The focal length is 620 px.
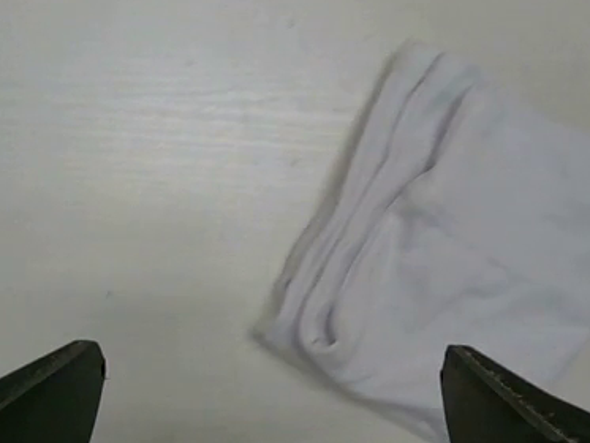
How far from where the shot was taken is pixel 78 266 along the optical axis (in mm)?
304

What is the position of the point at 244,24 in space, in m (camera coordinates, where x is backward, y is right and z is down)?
(-0.332, -0.026, -0.101)

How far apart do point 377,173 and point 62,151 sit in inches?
6.36

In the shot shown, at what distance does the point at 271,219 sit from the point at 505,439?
23.2cm

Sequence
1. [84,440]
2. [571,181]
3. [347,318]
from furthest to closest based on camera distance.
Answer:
[571,181] → [347,318] → [84,440]

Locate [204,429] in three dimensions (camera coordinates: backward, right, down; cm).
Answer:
(-30.9, -4.6, 10.6)

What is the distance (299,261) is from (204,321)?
58mm

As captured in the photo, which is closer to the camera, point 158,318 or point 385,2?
point 158,318

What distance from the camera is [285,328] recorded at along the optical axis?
322 millimetres

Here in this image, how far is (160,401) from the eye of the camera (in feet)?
1.003

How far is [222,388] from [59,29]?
0.641 feet

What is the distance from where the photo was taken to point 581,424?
91 mm

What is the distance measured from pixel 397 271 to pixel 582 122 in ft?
0.469

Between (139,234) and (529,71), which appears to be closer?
(139,234)

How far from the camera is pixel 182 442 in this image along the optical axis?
1.004 ft

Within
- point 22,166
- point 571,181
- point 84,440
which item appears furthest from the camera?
point 571,181

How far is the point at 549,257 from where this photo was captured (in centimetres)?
35.6

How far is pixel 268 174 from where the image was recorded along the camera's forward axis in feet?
1.075

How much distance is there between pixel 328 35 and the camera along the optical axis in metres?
0.341

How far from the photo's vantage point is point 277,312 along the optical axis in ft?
1.057

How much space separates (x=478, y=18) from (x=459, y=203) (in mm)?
104

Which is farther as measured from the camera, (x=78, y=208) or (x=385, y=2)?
(x=385, y=2)

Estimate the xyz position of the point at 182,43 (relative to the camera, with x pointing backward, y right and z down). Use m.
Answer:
(-0.325, -0.057, -0.089)
